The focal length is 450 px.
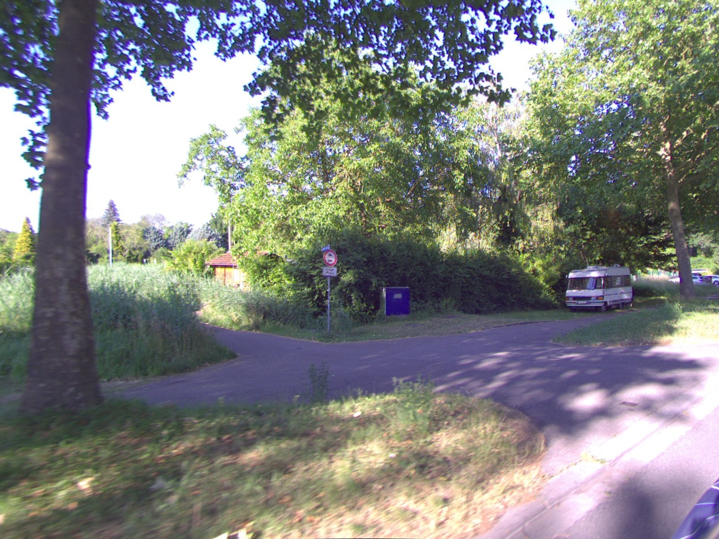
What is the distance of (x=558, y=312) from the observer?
2486 cm

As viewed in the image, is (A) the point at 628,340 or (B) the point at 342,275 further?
(B) the point at 342,275

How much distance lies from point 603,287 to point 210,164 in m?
22.9

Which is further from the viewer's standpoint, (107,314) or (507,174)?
(507,174)

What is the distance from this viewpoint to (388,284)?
18.5 meters

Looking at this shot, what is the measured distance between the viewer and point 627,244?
113 ft

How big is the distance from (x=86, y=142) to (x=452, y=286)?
1923 cm

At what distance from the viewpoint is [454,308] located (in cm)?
2216

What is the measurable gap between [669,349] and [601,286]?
19050mm

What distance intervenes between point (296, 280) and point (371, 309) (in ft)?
11.6

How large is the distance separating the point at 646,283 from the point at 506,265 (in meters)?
23.3

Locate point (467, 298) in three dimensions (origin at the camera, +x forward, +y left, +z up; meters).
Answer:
(23.73, -5.78, -1.48)

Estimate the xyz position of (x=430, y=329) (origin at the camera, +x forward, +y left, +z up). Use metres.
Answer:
(16.34, -2.62, -2.10)

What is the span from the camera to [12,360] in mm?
10452

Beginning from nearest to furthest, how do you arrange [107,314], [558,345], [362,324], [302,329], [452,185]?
[558,345] < [107,314] < [302,329] < [362,324] < [452,185]

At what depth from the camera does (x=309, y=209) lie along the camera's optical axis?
2057 centimetres

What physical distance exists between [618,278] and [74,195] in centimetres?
2930

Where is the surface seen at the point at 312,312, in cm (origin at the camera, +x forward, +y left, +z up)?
(1966, 203, -184)

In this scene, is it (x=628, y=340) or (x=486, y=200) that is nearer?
(x=628, y=340)

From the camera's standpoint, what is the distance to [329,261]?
1621 centimetres

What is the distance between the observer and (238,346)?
14.2 metres

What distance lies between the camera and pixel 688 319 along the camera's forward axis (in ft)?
36.8

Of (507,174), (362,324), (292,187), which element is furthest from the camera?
(507,174)
